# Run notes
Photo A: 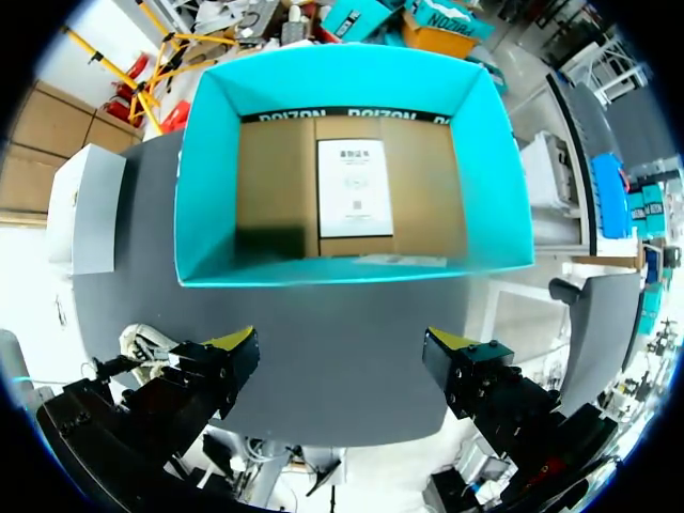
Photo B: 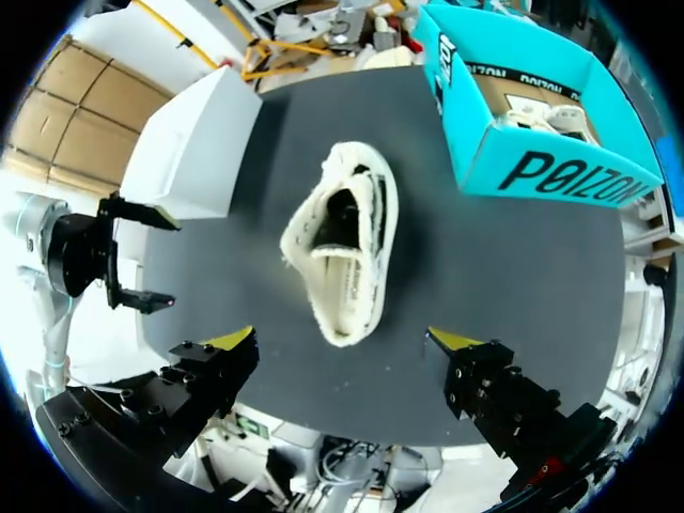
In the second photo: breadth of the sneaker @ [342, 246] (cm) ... 12.6
